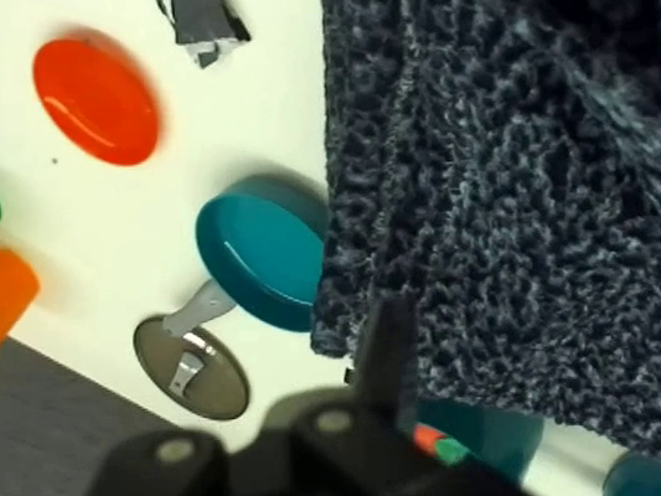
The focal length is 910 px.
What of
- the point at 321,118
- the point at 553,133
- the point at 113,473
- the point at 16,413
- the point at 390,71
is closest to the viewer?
the point at 113,473

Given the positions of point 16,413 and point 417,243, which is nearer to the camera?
point 417,243

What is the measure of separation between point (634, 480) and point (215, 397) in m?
0.344

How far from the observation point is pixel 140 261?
0.713m

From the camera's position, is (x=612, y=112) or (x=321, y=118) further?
(x=321, y=118)

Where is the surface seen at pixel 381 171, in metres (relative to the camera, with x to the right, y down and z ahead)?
(0.025, -0.037, 0.436)

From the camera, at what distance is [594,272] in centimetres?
37.9

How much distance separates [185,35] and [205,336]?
0.256 meters

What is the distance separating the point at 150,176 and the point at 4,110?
0.127 m

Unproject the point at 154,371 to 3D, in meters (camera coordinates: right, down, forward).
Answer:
(-0.138, 0.098, 0.768)

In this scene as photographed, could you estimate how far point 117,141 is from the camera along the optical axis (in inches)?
24.20

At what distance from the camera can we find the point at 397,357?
0.136m

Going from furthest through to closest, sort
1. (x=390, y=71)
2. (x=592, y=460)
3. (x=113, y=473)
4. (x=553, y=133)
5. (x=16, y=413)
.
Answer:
(x=16, y=413)
(x=592, y=460)
(x=390, y=71)
(x=553, y=133)
(x=113, y=473)

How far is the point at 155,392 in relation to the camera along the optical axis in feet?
2.646

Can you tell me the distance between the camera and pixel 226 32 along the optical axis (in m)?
0.528

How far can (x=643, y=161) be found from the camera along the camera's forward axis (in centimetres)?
30.4

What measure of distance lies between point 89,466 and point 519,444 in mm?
714

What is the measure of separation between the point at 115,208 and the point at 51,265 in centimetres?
12.6

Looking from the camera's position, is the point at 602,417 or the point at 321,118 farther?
the point at 321,118

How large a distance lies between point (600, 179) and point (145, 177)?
1.230 ft

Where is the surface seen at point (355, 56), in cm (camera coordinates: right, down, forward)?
(1.1, -8.6, 40.6)

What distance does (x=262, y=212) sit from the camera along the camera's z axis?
0.591 metres

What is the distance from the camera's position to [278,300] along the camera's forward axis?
62.5 centimetres
